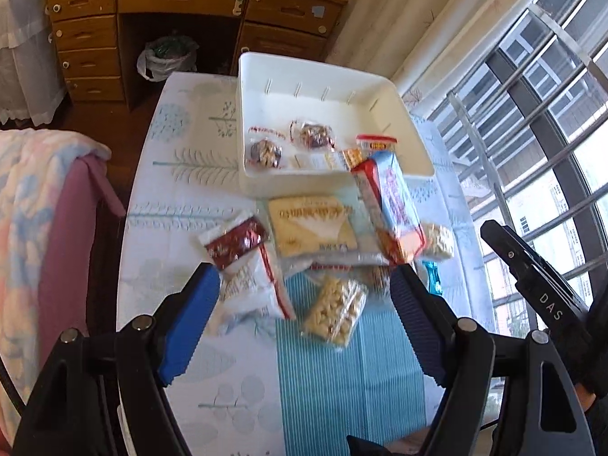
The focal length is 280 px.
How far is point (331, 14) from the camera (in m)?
0.84
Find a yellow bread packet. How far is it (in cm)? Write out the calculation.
Location: (314, 224)
Edges: (273, 228), (349, 221)
Span in pixels = sqrt((349 - 273)**2 + (228 - 221)**2) = 76 px
True span ~ 10.4 cm
Distance from the camera = focal length * true span / span in pixels = 280 * 10.4 / 76 = 38.3 cm
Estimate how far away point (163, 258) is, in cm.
31.7
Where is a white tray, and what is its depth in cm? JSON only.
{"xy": [279, 90], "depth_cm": 51.0}
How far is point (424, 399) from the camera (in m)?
0.32
